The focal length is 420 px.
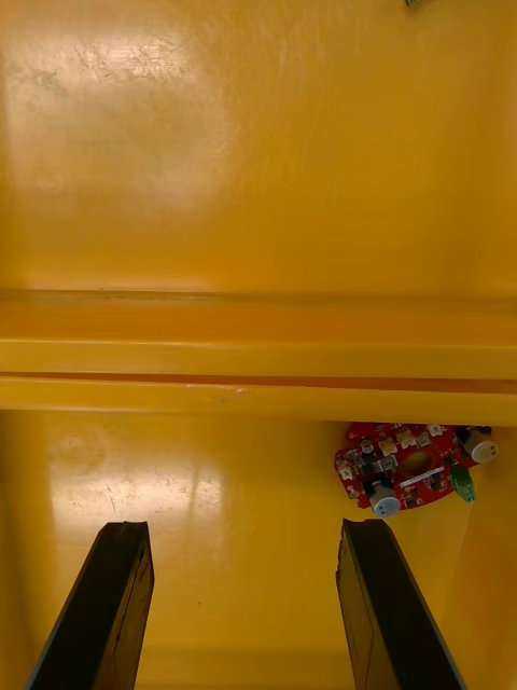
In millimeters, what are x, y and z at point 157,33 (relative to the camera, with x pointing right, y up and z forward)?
(-41, 137, 191)

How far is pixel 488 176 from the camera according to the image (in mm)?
210

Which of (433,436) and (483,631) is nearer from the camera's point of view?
(433,436)

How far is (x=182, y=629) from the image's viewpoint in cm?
30.6

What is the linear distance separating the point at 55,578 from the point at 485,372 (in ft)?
0.99

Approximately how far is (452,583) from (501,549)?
63 millimetres

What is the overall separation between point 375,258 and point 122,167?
13.7 centimetres

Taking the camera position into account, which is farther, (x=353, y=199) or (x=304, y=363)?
(x=353, y=199)

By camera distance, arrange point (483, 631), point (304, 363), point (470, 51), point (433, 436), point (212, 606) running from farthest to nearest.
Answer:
point (212, 606)
point (483, 631)
point (433, 436)
point (470, 51)
point (304, 363)

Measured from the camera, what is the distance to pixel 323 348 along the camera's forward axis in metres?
0.17

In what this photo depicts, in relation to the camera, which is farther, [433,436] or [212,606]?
[212,606]

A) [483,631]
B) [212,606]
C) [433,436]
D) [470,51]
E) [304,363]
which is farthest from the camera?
[212,606]

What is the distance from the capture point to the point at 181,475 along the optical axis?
0.27 meters

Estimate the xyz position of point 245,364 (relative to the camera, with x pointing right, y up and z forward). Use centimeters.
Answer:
(-0.1, -1.2, 17.2)

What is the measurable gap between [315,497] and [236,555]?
70 millimetres

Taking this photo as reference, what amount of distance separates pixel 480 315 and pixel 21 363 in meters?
0.21

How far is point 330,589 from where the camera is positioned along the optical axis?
0.966 ft

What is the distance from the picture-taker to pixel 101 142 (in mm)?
205

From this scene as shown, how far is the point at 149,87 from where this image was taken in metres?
0.20

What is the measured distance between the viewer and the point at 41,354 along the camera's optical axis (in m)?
0.17

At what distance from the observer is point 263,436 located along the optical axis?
256 mm

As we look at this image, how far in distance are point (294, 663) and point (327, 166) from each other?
0.35 metres

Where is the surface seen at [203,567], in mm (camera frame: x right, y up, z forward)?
(-31, -159, 288)
